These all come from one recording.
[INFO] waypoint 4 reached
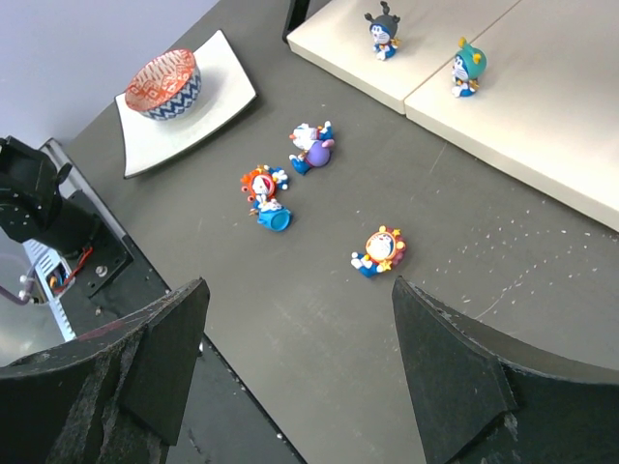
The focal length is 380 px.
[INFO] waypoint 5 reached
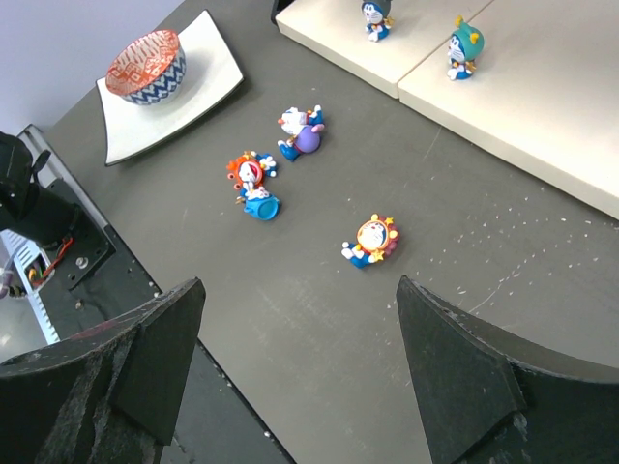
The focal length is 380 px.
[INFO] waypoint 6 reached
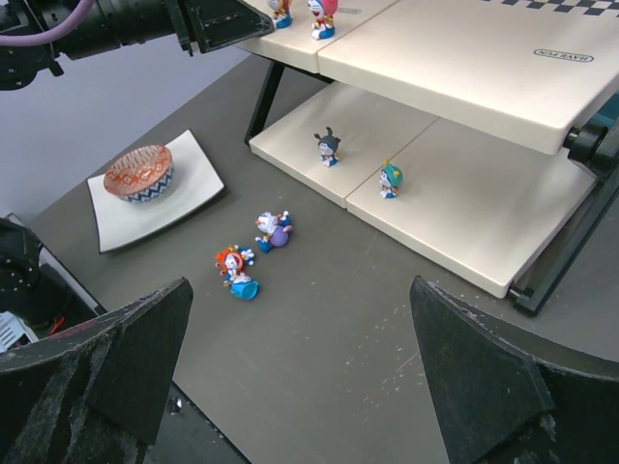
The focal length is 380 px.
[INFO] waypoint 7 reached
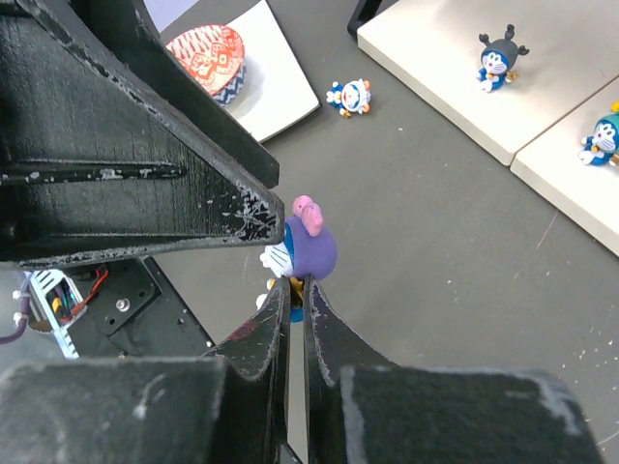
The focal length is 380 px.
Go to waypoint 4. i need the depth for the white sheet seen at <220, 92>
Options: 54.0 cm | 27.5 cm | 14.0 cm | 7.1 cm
54.0 cm
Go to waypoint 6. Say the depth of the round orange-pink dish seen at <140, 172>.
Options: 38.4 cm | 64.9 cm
64.9 cm
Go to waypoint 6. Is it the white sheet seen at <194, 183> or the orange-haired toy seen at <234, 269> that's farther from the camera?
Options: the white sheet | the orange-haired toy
the white sheet
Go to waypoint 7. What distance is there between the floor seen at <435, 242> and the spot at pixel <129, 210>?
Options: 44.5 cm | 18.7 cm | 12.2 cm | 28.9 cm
28.9 cm
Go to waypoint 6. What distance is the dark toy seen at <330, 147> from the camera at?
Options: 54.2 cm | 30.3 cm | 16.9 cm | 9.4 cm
54.2 cm
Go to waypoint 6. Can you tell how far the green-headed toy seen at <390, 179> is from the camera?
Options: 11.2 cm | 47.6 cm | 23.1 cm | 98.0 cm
47.6 cm
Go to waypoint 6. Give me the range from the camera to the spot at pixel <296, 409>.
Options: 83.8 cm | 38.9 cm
38.9 cm
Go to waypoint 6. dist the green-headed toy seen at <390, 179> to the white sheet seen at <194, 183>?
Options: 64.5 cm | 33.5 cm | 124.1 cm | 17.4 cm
33.5 cm
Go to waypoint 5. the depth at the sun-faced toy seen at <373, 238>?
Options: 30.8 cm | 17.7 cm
30.8 cm
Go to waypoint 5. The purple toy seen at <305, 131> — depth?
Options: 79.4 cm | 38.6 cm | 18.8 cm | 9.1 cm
38.6 cm
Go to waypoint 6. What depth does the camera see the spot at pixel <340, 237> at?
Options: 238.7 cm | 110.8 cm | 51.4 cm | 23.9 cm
51.4 cm
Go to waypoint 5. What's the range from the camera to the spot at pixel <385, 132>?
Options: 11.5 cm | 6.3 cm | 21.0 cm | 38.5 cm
38.5 cm
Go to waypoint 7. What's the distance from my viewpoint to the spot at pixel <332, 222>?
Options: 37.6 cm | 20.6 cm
37.6 cm
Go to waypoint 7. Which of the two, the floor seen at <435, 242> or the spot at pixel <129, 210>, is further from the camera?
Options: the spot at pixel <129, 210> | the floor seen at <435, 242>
the floor seen at <435, 242>
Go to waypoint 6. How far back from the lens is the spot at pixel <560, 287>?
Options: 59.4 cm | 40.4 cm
40.4 cm
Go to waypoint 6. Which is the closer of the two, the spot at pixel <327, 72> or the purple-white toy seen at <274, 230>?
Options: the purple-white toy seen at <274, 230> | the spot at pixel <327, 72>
the spot at pixel <327, 72>
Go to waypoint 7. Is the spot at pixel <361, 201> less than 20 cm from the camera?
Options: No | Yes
No
